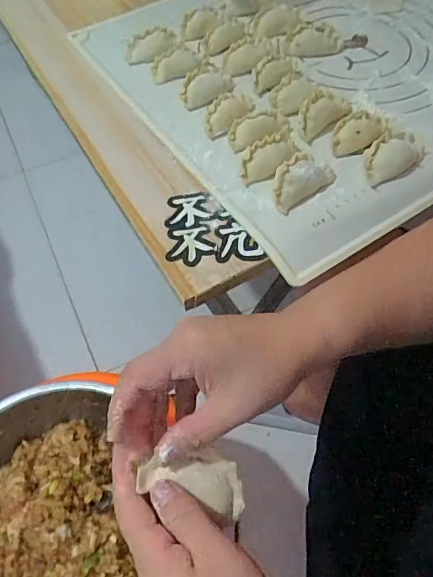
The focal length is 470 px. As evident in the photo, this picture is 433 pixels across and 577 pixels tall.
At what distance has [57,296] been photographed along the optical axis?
1019 mm

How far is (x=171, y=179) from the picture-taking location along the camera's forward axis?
0.392 meters

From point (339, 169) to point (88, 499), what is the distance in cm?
38.1

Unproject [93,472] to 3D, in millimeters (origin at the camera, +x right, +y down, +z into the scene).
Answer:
(-119, 179, 457)

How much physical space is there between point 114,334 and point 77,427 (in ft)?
1.345

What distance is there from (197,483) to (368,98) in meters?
0.368

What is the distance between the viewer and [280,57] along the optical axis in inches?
17.68

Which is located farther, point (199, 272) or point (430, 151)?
point (430, 151)

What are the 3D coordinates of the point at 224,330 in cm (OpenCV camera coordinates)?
(0.5, 2.4, 27.4)

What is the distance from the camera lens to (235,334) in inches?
10.78

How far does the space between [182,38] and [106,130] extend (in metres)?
0.153

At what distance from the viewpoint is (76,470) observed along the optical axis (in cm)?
44.9

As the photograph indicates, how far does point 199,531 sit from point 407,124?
1.222ft

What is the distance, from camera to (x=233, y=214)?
36.7cm

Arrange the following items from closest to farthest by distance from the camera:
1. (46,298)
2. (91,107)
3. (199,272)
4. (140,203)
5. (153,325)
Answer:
(199,272), (140,203), (91,107), (153,325), (46,298)

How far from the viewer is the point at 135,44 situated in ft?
1.571

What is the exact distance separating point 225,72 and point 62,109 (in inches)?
6.37

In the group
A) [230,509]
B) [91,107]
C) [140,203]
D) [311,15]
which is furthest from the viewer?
[311,15]

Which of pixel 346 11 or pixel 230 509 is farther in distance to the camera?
pixel 346 11

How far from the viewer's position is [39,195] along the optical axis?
3.702 feet

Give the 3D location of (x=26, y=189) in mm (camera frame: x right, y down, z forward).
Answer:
(-459, -239, 1134)

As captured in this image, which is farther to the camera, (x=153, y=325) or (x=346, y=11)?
(x=153, y=325)

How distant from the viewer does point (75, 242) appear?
946 millimetres
